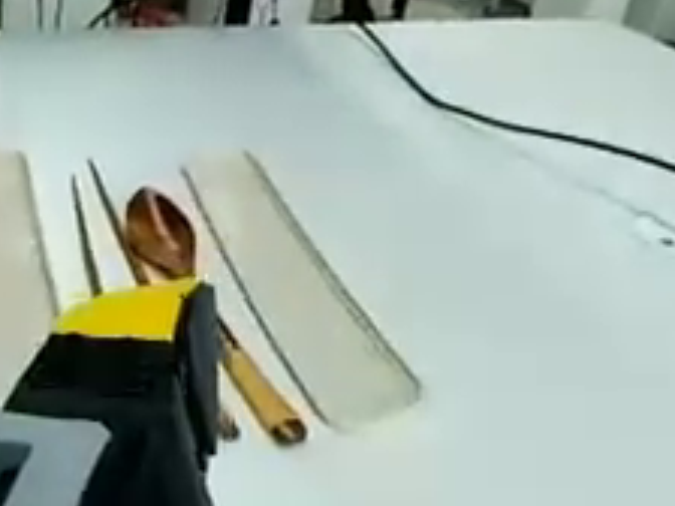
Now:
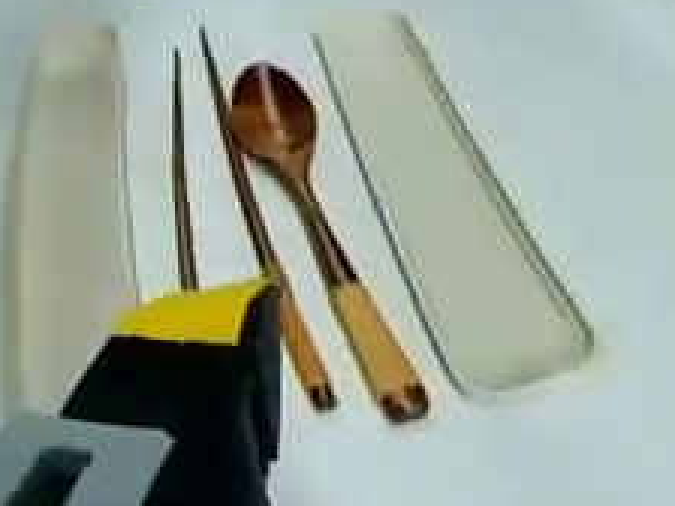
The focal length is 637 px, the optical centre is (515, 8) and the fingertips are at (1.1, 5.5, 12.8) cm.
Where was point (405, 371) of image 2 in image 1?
[286, 410]
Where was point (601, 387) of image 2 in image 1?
[431, 423]
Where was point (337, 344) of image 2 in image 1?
[231, 392]
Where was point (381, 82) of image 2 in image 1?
[240, 205]
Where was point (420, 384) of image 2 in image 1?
[298, 418]
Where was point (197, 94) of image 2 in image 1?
[95, 212]
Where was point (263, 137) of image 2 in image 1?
[157, 247]
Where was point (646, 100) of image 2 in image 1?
[451, 219]
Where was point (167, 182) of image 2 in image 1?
[83, 279]
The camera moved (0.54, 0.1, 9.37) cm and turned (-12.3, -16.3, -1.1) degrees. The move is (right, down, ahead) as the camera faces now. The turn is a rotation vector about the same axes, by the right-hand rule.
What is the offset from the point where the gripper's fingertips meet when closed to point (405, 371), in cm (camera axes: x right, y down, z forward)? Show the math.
Match in image 1: (286, 410)
Lens distortion: too large to triangulate
Depth by eye ~ 18.2 cm
Right of the camera ~ -3.6 cm
Down from the camera ~ 11.9 cm
Offset = (right, down, depth) - fingertips = (-3.6, 11.9, 18.2) - (1.1, 5.5, 12.8) = (-4.7, 6.4, 5.4) cm
Between the fingers? no
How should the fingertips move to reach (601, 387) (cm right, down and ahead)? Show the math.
Match in image 1: (431, 423)
Lens distortion: too large to triangulate
Depth by eye ~ 19.3 cm
Right of the camera ~ 3.0 cm
Down from the camera ~ 13.3 cm
Offset = (right, down, depth) - fingertips = (3.0, 13.3, 19.3) - (1.1, 5.5, 12.8) = (1.9, 7.8, 6.5) cm
Between the fingers? no
